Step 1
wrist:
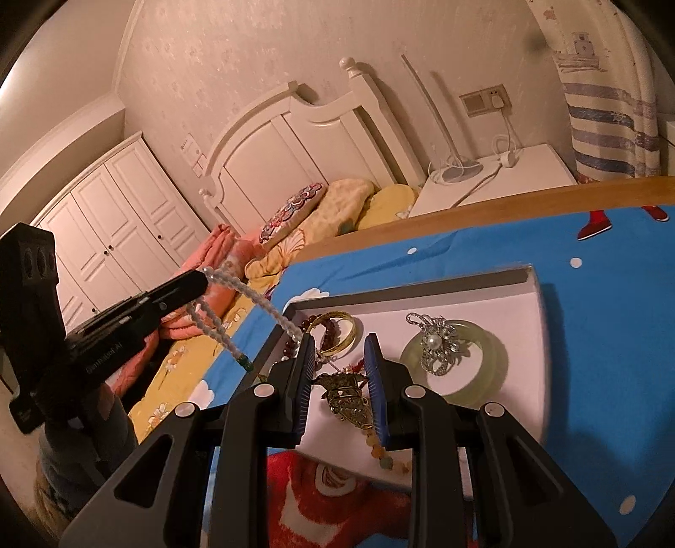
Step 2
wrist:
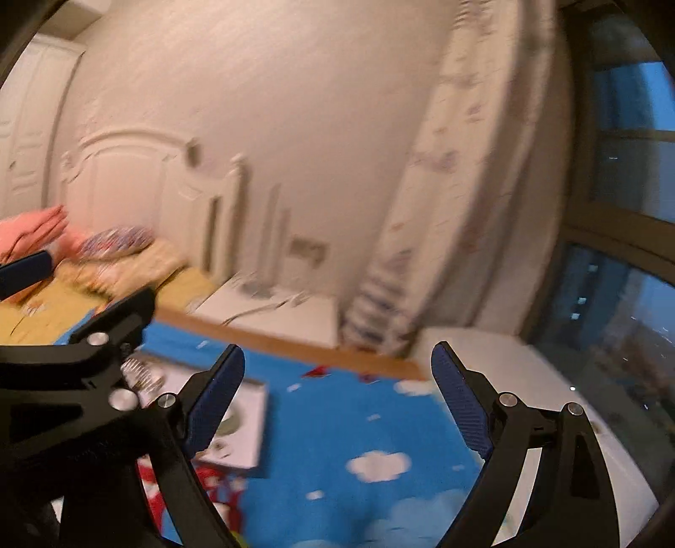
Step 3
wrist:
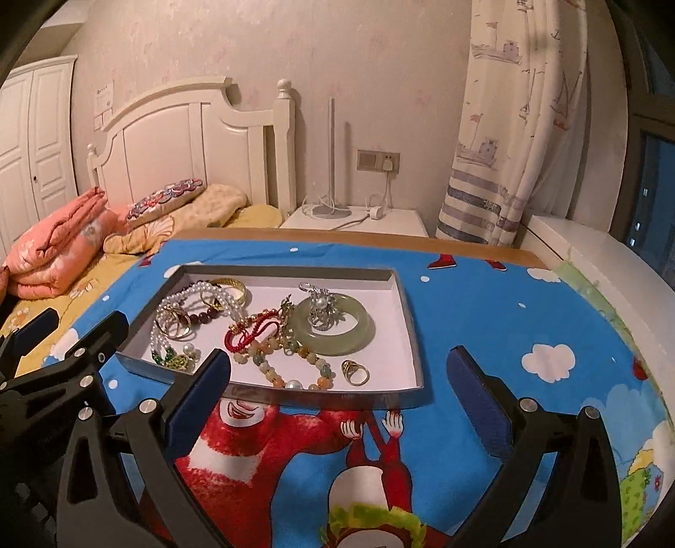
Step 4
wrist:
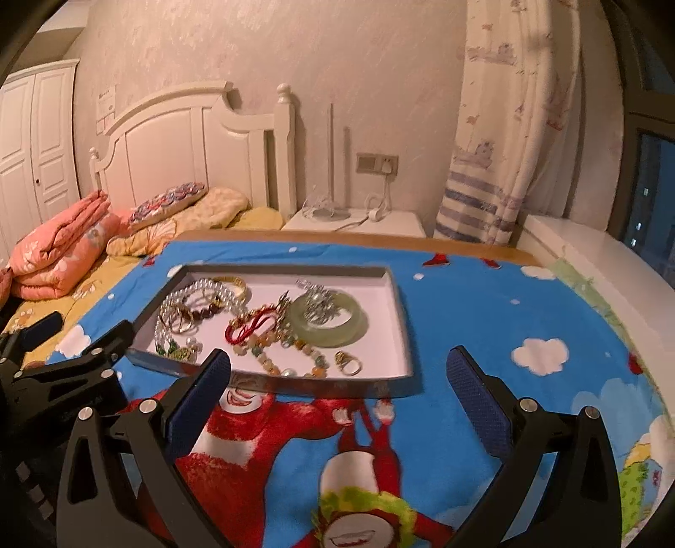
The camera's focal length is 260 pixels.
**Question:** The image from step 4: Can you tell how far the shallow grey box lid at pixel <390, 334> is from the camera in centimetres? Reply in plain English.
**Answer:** Estimated at 26.5 cm.

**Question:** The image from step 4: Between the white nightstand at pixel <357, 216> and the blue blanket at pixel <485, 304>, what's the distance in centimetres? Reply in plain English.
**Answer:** I get 77.6 cm.

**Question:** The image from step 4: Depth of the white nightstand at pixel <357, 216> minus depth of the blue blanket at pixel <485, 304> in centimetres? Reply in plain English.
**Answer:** Estimated 71.1 cm.

